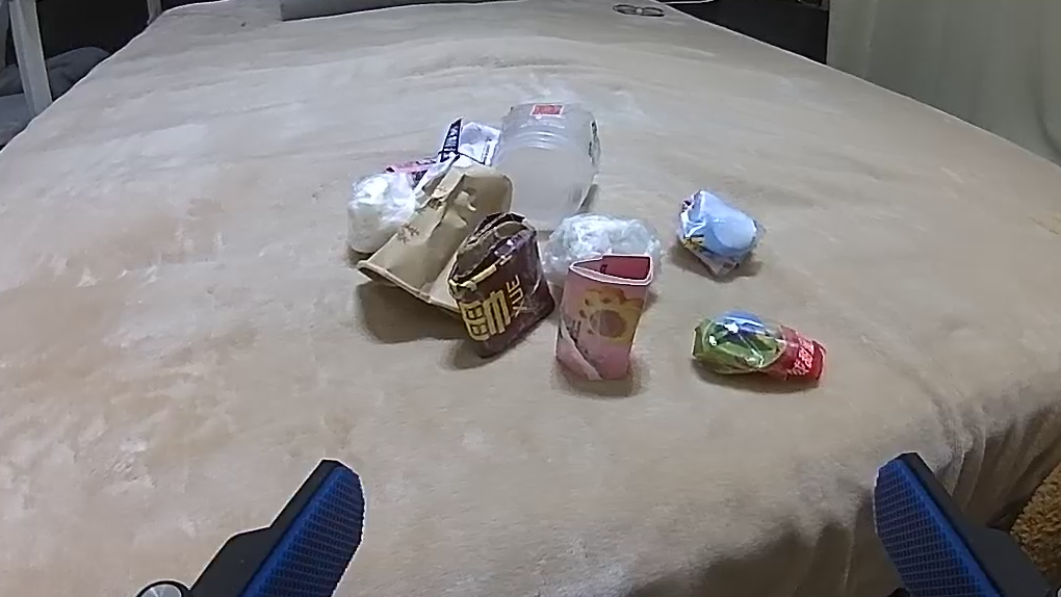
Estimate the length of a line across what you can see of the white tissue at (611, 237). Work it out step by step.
True size ≈ 6.2 cm
Opposite edges: (542, 257), (651, 227)
Apparent size = √((651 - 542)² + (257 - 227)²) = 113 px
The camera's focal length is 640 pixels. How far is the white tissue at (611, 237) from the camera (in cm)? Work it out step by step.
Distance = focal length · true size / apparent size = 640 · 6.2 / 113 = 35.1 cm
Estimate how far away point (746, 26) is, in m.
2.069
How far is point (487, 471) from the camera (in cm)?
26.2
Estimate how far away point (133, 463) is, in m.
0.216
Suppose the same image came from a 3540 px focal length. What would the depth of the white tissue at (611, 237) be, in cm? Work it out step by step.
Distance = focal length · true size / apparent size = 3540 · 6.2 / 113 = 194.2 cm
